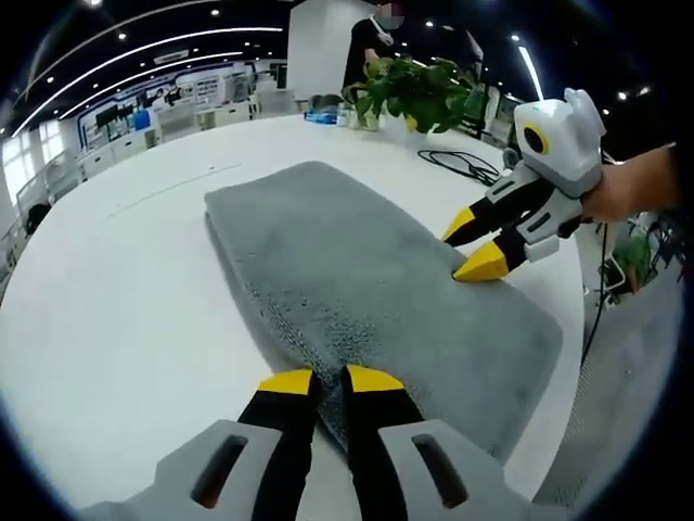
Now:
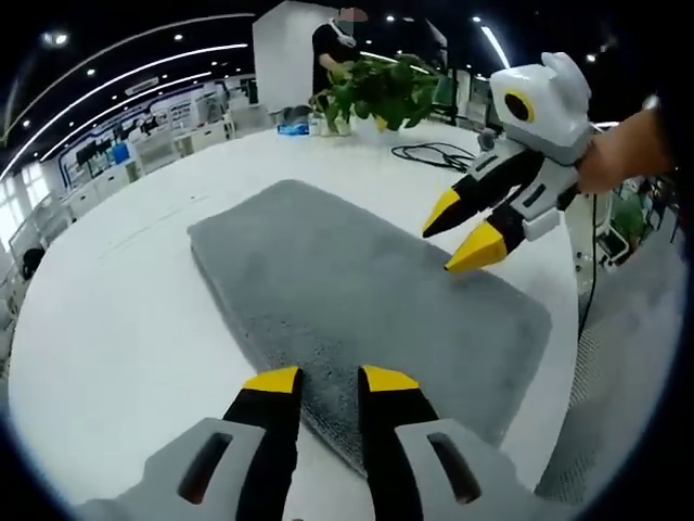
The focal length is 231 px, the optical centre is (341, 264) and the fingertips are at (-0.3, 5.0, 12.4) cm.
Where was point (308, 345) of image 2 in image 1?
[327, 330]
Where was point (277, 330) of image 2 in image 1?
[296, 311]
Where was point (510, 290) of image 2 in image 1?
[524, 300]
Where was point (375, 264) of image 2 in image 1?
[394, 256]
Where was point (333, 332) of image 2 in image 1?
[355, 319]
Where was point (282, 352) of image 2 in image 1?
[300, 332]
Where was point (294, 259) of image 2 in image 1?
[317, 239]
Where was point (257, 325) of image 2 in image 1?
[274, 301]
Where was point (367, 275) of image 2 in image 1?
[385, 265]
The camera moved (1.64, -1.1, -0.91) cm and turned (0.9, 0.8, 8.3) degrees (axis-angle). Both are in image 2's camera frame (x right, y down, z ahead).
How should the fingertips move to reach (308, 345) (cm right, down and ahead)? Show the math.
Same point in image 1: (327, 330)
Lens distortion: small
Corrected for the turn = (327, 330) rotated by (-0.9, -0.8, -8.3) degrees = (334, 336)
Disparity in x = 334 − 308 = 26 px
Pixels from centre = 334 − 341 = -7 px
Depth = (focal length × move right − pixels from centre × move ahead) / disparity = (231 × 1.64 − (-7) × (-0.91)) / 26 = (378.84 − 6.37) / 26 = 372.47 / 26 = 14.3 cm
Right of the camera ≈ -2.2 cm
Down from the camera ≈ 5.3 cm
From the fingertips = (right, down, depth) − fingertips = (-2.2, 5.3, 14.3) − (-0.3, 5.0, 12.4) = (-1.9, 0.3, 1.9) cm
If I closed now, would that point be between the fingertips? no
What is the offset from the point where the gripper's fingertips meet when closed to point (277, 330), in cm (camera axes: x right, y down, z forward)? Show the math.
Same point in image 1: (296, 311)
Lens distortion: too large to triangulate
Estimated depth ≈ 14.4 cm
Right of the camera ≈ -4.3 cm
Down from the camera ≈ 4.3 cm
From the fingertips = (right, down, depth) − fingertips = (-4.3, 4.3, 14.4) − (-0.3, 5.0, 12.4) = (-4.0, -0.7, 2.0) cm
If I closed now, would that point be between the fingertips? no
